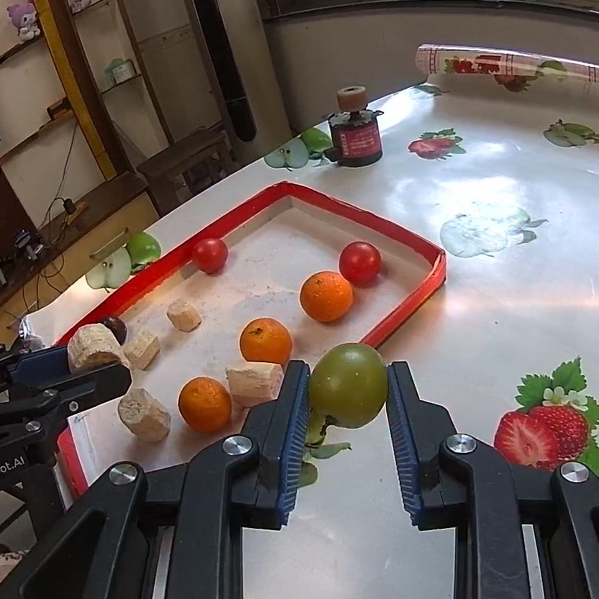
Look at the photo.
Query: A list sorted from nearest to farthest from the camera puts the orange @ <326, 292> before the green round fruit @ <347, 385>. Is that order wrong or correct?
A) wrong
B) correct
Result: A
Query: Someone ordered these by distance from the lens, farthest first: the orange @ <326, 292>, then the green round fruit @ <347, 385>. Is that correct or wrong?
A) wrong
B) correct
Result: B
